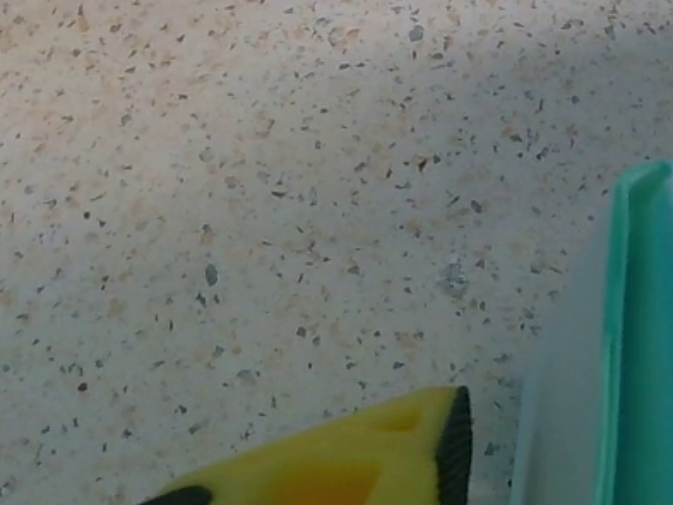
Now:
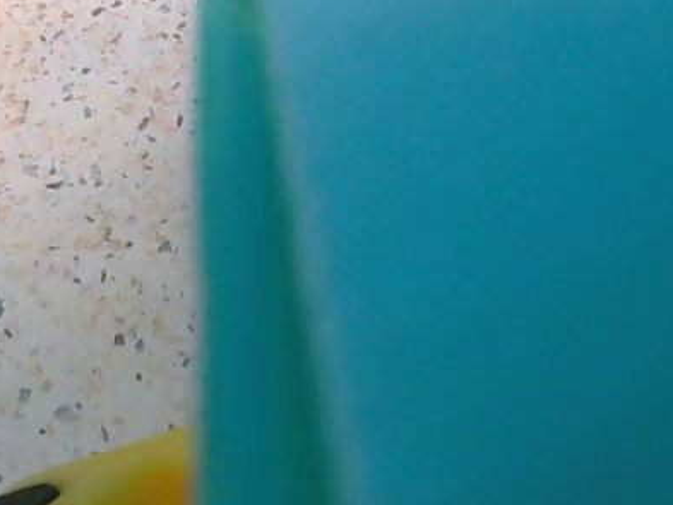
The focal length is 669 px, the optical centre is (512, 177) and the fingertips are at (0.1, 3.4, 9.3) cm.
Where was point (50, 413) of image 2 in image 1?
[235, 372]
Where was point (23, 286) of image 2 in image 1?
[236, 266]
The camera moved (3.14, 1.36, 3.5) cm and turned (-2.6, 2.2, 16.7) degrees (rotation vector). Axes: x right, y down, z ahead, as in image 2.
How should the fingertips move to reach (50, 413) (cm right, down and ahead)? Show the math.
Match in image 1: (235, 372)
Lens distortion: small
Corrected for the turn = (235, 372) rotated by (2.6, -2.2, -16.7) degrees = (273, 417)
Disparity in x = 273 − 50 = 223 px
Pixels from centre = 273 − 512 = -239 px
Depth = (focal length × move right − pixels from centre × move ahead) ÷ disparity = (669 × 3.14 − (-239) × 3.5) ÷ 223 = (2100.66 − (-836.5)) ÷ 223 = 2937.16 ÷ 223 = 13.2 cm
Right of the camera = (x − centre x) × depth ÷ focal length = (50 − 512) × 13.2 ÷ 669 = -9.1 cm
Down from the camera = (y − centre y) × depth ÷ focal length = (413 − 177) × 13.2 ÷ 669 = 4.7 cm
From the fingertips = (right, down, depth) − fingertips = (-9.1, 4.7, 13.2) − (0.1, 3.4, 9.3) = (-9.2, 1.3, 3.9) cm
Would the fingertips close on that exact spot? no
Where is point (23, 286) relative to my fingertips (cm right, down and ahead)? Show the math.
Match in image 1: (236, 266)
Lens distortion: small
Corrected for the turn = (236, 266) rotated by (2.6, -2.2, -16.7) degrees = (241, 317)
Disparity in x = 241 − 23 = 218 px
Pixels from centre = 241 − 512 = -271 px
Depth = (focal length × move right − pixels from centre × move ahead) ÷ disparity = (669 × 3.14 − (-271) × 3.5) ÷ 218 = (2100.66 − (-948.5)) ÷ 218 = 3049.16 ÷ 218 = 14.0 cm
Right of the camera ≈ -10.4 cm
Down from the camera ≈ 2.3 cm
From the fingertips = (right, down, depth) − fingertips = (-10.4, 2.3, 14.0) − (0.1, 3.4, 9.3) = (-10.5, -1.1, 4.7) cm
Would the fingertips close on that exact spot? no
